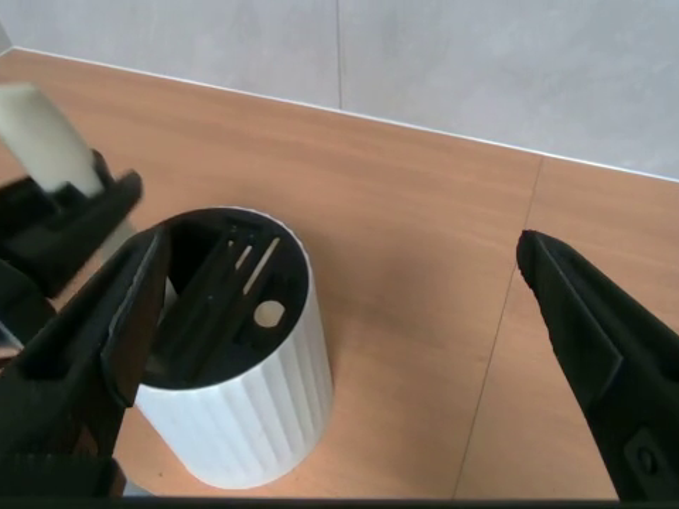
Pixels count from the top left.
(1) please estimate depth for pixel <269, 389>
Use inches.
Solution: 11.8 in.
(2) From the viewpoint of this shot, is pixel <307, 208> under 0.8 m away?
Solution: Yes.
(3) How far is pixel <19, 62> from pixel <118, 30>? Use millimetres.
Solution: 304 mm.
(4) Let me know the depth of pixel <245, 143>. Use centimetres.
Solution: 72.7 cm.
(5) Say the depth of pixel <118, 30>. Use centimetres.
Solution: 80.4 cm.
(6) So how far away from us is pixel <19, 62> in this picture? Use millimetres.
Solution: 928 mm.
